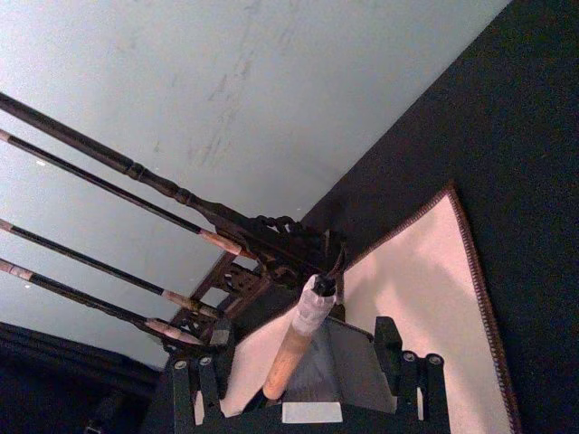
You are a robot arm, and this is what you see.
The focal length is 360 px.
Determine the distance from pixel 30,307 to pixel 471,190. Give it in cm.
101.3 cm.
Compared with pixel 50,39, is pixel 30,307 closer to the camera? Reply YES or NO.
NO.
Give me the range from the camera to pixel 393,206. Give it in cm.
31.7 cm.
the depth at pixel 462,172 in cm?
25.6 cm.
Give me the depth of pixel 322,110. Give it in cm.
39.6 cm.
So how far away from us is pixel 471,190 in this picture in cm?
24.0 cm.
Pixel 459,128 is how far from the camera in cm?
28.1 cm.
